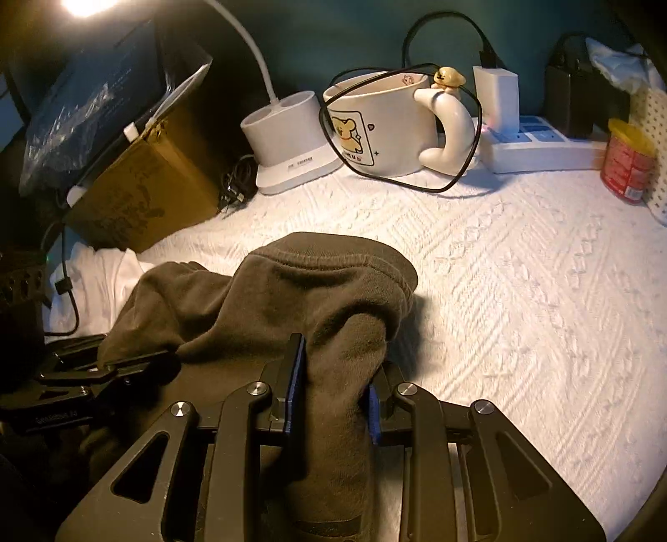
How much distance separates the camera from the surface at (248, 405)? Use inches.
2.7 inches
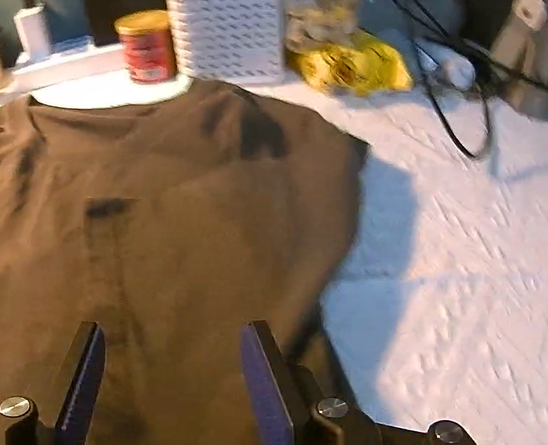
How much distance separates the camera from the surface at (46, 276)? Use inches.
7.9 inches
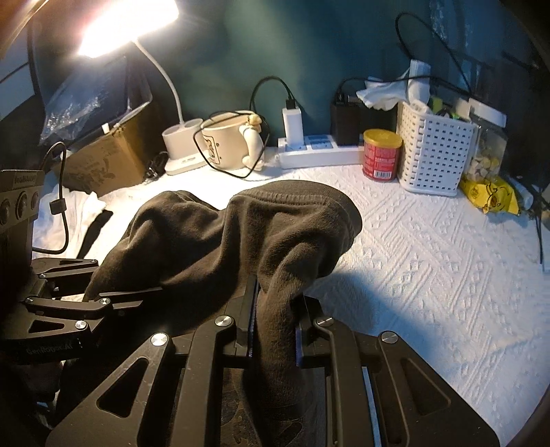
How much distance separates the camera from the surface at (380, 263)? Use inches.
7.3 inches
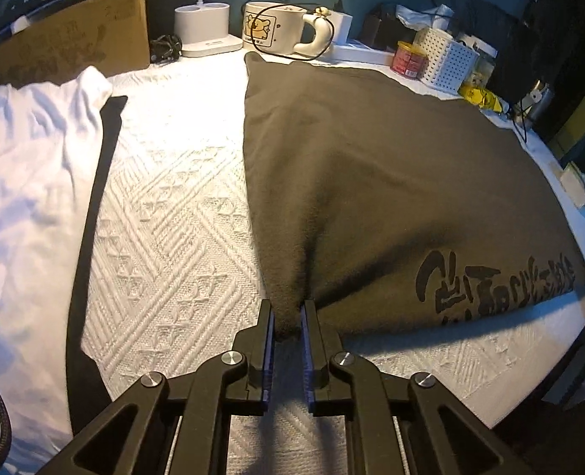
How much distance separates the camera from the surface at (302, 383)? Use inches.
4.5 inches
